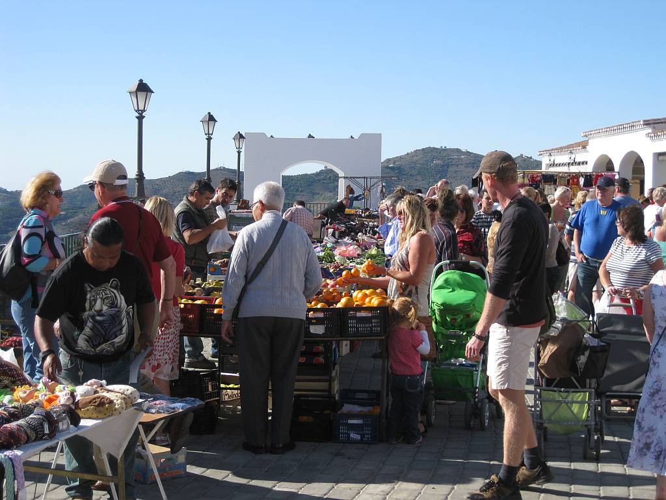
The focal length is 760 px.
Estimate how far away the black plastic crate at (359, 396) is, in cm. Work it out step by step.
Opposite edges: (338, 396), (380, 398)
Actual span ≈ 33.8 cm
Span in pixels = √((380 - 338)² + (398 - 396)²) = 42 px
Distance = focal length · actual span / span in pixels = 760 · 33.8 / 42 = 611.6 cm
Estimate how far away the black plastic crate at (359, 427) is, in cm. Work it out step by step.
Opposite edges: (334, 428), (379, 429)
Actual span ≈ 34.7 cm
Span in pixels = √((379 - 334)² + (429 - 428)²) = 45 px
Distance = focal length · actual span / span in pixels = 760 · 34.7 / 45 = 586.0 cm
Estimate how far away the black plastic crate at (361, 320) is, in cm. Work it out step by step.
Opposite edges: (340, 323), (388, 322)
Actual span ≈ 37.0 cm
Span in pixels = √((388 - 340)² + (323 - 322)²) = 48 px
Distance = focal length · actual span / span in pixels = 760 · 37.0 / 48 = 585.8 cm
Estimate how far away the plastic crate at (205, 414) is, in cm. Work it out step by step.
Opposite edges: (206, 400), (206, 434)
Actual span ≈ 27.0 cm
Span in pixels = 434 - 400 = 34 px
Distance = focal length · actual span / span in pixels = 760 · 27.0 / 34 = 603.5 cm
